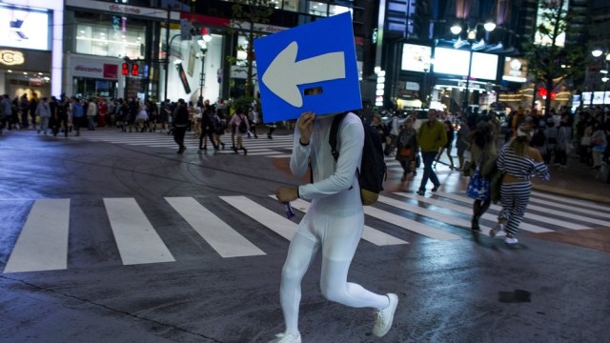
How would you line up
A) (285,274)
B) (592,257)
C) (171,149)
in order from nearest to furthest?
(285,274), (592,257), (171,149)

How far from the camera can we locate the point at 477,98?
58969mm

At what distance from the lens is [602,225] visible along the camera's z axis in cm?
1115

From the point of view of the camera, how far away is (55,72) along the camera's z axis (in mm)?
38188

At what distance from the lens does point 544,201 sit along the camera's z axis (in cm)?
1398

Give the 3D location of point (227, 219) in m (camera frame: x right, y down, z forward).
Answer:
(-1.29, 0.80, 8.76)

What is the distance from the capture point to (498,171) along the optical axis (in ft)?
27.5

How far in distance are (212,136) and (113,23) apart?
26.3 metres

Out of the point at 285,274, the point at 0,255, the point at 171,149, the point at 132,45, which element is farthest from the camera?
the point at 132,45

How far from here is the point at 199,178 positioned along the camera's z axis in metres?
13.2

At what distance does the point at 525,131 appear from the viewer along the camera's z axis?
7.81 meters

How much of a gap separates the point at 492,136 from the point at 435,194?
4290mm

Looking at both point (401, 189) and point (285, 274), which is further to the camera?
point (401, 189)

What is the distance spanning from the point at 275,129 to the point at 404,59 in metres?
33.8

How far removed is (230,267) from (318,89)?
3367 millimetres

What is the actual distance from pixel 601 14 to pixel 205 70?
52455 mm

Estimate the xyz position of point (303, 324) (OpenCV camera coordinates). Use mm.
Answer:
(-12, 1307, 4508)

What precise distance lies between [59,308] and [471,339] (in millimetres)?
3542

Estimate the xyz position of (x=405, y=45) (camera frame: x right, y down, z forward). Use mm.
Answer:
(12449, -15635, 65312)

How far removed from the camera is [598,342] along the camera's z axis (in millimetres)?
4527

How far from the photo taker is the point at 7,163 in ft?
45.1

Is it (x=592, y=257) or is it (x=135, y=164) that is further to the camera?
(x=135, y=164)

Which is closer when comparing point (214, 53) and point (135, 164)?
point (135, 164)
